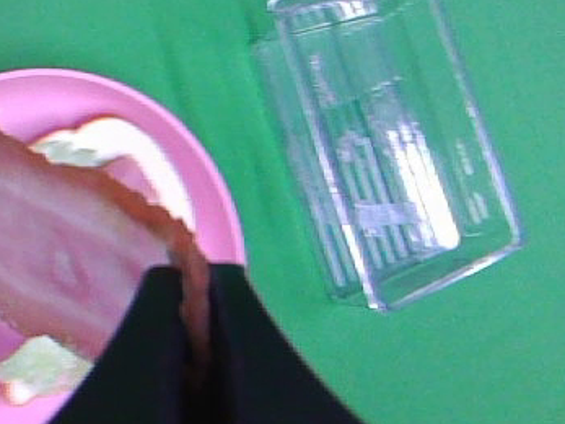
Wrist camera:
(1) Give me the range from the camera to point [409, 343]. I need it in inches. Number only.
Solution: 21.7
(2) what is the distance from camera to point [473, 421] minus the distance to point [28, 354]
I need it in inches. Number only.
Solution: 7.8
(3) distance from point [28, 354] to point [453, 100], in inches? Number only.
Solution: 13.5
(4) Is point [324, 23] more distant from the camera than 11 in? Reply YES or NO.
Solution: YES
